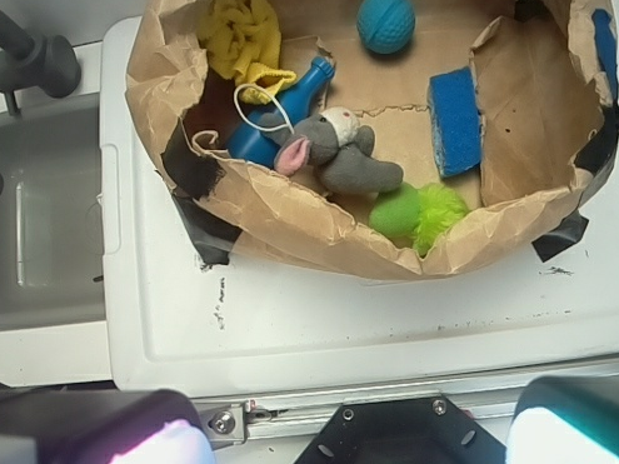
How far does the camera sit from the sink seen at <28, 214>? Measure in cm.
37 cm.
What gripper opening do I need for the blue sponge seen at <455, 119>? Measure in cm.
3 cm.
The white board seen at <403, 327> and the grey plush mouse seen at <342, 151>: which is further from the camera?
The white board.
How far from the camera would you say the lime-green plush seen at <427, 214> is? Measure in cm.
25 cm.
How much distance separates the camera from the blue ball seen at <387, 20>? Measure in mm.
260 mm.
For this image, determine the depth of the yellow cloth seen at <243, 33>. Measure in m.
0.25 m.
